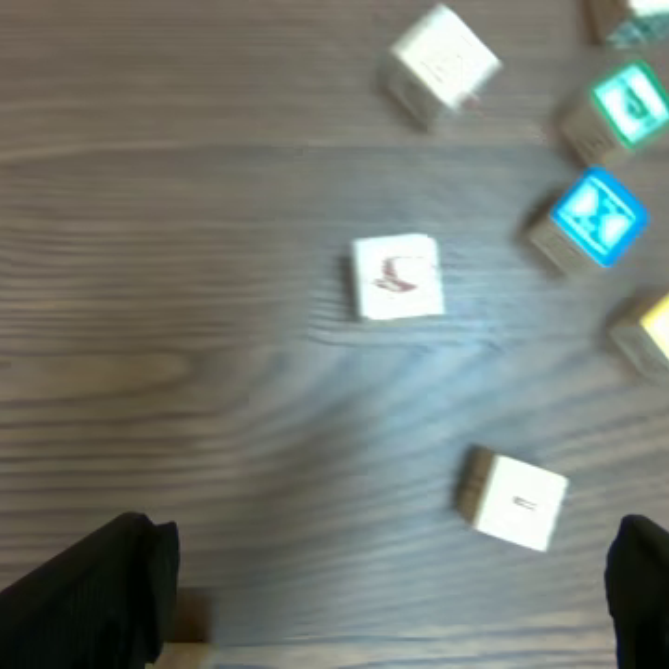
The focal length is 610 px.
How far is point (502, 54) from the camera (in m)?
0.275
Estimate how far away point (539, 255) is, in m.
0.272
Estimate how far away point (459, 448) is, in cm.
26.3
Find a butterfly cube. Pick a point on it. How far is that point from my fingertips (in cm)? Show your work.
Where the fingertips would meet: at (363, 549), depth: about 9.5 cm
Butterfly cube: at (597, 222), depth: about 24.3 cm
Ahead = object depth - fingertip depth = 24.3 - 9.5 = 14.8 cm
Right of the fingertips: about 9.3 cm
Down from the fingertips: about -8.0 cm
Straight-line distance = sqrt(ahead^2 + right^2 + down^2) = sqrt(14.8^2 + 9.3^2 + (-8.0)^2) = 19.2 cm
